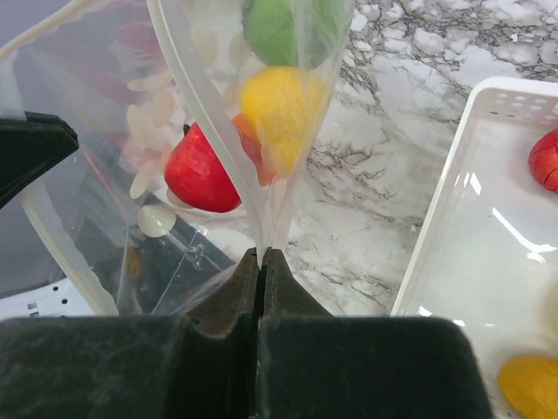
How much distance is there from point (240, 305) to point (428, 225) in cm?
26.6

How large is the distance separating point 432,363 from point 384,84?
0.427 metres

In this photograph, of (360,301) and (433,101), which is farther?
(360,301)

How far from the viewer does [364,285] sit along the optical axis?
0.417 metres

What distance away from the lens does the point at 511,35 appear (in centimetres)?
35.1

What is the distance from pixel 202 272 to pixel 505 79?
1.418ft

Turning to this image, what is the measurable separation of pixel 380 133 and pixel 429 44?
11.1 cm

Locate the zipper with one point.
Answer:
(196, 87)

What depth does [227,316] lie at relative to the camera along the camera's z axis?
0.255 ft

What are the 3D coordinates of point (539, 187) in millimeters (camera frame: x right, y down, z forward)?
(258, -25, 338)

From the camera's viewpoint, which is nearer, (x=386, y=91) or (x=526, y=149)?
(x=526, y=149)

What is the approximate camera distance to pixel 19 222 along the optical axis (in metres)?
0.597

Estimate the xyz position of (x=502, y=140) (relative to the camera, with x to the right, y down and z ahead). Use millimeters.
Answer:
(231, -74, 353)

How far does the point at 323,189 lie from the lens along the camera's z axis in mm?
441

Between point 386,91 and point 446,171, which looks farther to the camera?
point 386,91

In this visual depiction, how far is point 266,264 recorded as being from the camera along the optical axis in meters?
0.121

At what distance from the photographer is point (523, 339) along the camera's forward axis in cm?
34.1

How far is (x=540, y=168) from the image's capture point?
0.296 m
